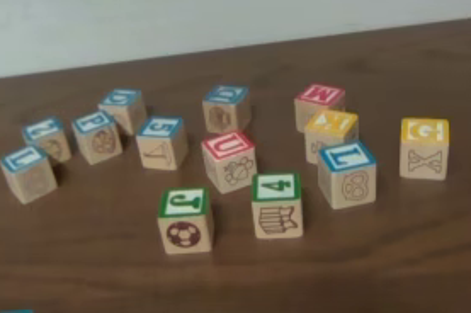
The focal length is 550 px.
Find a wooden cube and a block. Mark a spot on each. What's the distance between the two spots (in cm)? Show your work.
Wooden cube: at (349, 164), depth ≈ 35.3 cm
Block: at (424, 133), depth ≈ 36.8 cm
Gap in the image plane ≈ 5.8 cm
Depth gap = 36.8 - 35.3 = 1.5 cm
Total distance = sqrt(gap in the image plane^2 + depth gap^2) = sqrt(5.8^2 + 1.5^2) = 6.0 cm
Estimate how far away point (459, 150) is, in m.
0.398
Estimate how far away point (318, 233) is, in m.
0.347
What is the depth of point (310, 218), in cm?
36.1
